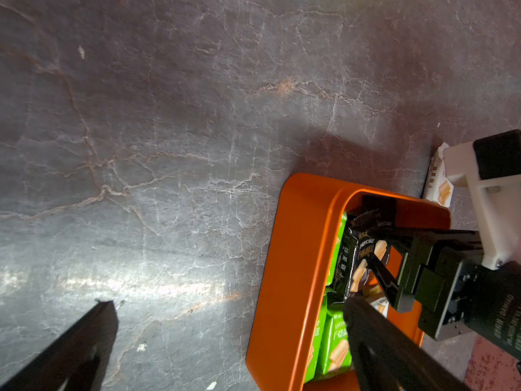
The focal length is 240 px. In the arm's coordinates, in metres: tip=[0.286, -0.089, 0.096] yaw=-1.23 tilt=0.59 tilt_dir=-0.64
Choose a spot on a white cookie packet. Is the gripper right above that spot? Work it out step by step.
White cookie packet: pixel (439, 188)
Spot straight below the gripper: (171, 234)
Gap right in the picture: about 0.360 m
Gap up in the picture: about -0.001 m
Picture right, in the arm's axes = (cos(yaw), sin(yaw)) = (cos(-1.23), sin(-1.23)) = (0.334, -0.942)
Picture up, in the arm's axes = (-sin(yaw), cos(yaw)) = (0.942, 0.334)
Move = gap right * picture right + gap up * picture up = 0.360 * (0.334, -0.942) + (-0.001) * (0.942, 0.334) = (0.119, -0.339) m
Target = tip + move = (0.286, -0.089) + (0.119, -0.339) = (0.405, -0.428) m
Distance to move = sqrt(0.119^2 + (-0.339)^2) = 0.359 m
Lined up (within 0.02 m)? 0.359 >= 0.02, so no
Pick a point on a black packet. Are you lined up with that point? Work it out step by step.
Black packet: pixel (374, 216)
Spot straight below the gripper: (171, 234)
Gap right in the picture: about 0.187 m
Gap up in the picture: about -0.008 m (measured parallel to the ground, though from here the point appears above the landing spot)
Picture right, in the arm's axes = (cos(yaw), sin(yaw)) = (cos(-1.23), sin(-1.23)) = (0.334, -0.942)
Picture up, in the arm's axes = (-sin(yaw), cos(yaw)) = (0.942, 0.334)
Move = gap right * picture right + gap up * picture up = 0.187 * (0.334, -0.942) + (-0.008) * (0.942, 0.334) = (0.055, -0.179) m
Target = tip + move = (0.286, -0.089) + (0.055, -0.179) = (0.341, -0.268) m
Distance to move = sqrt(0.055^2 + (-0.179)^2) = 0.187 m
Lined up (within 0.02 m)? 0.187 >= 0.02, so no
